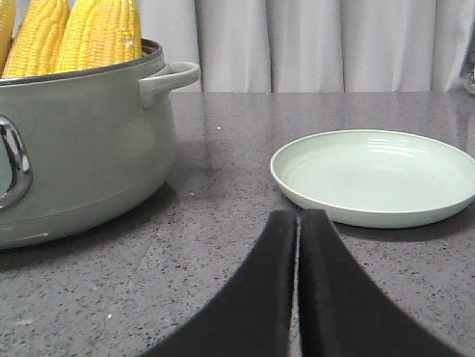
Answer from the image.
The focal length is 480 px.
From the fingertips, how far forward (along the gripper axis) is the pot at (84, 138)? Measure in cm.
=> Approx. 22.1 cm.
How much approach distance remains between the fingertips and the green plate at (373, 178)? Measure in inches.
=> Approx. 12.7 in.
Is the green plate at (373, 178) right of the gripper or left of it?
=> Right.
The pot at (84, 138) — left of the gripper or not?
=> Yes.
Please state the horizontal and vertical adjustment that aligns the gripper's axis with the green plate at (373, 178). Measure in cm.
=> Right by 7.6 cm, then down by 14.7 cm.
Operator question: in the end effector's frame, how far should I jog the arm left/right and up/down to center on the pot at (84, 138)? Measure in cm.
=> Left by 15.3 cm, then down by 6.1 cm.
